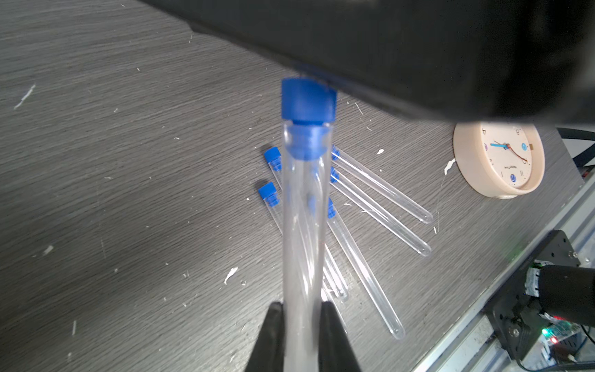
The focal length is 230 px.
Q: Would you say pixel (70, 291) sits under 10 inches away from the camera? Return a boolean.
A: True
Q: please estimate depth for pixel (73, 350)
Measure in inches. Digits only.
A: 6.4
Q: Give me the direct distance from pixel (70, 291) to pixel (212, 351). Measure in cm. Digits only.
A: 11.4
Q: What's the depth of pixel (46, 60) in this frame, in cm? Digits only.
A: 19.0
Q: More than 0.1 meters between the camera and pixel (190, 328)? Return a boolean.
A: True
